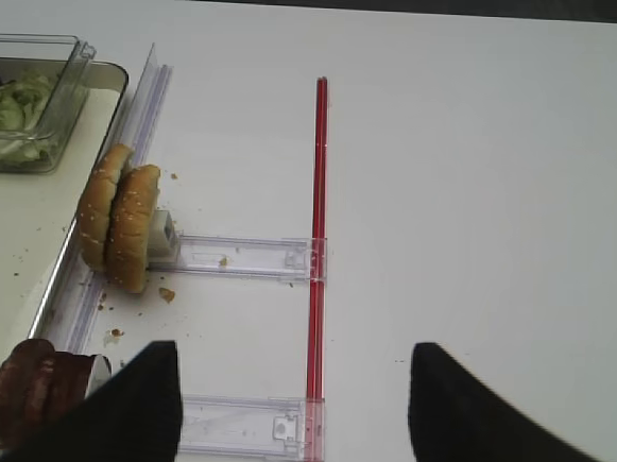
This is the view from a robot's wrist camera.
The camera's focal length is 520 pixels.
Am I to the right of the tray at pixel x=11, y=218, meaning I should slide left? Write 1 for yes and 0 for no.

1

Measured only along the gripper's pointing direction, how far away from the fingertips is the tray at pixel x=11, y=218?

Approximately 297 millimetres.

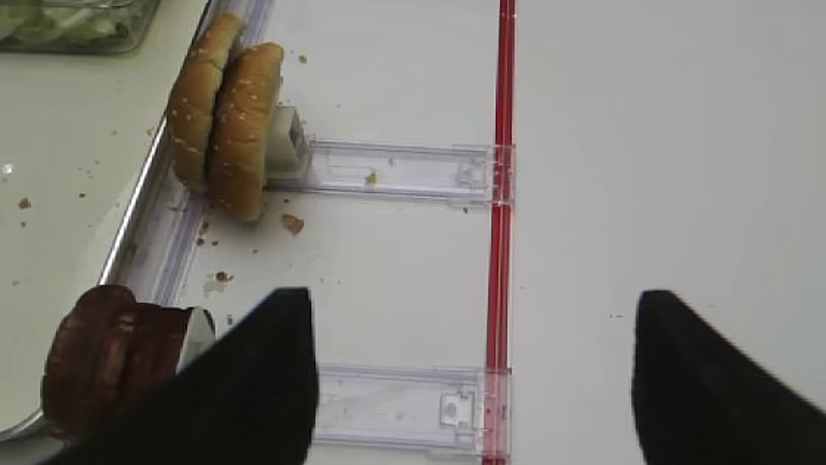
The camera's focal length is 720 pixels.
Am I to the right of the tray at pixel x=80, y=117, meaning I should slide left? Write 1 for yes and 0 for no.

1

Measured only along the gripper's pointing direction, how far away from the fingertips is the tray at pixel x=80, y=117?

Approximately 297 millimetres.

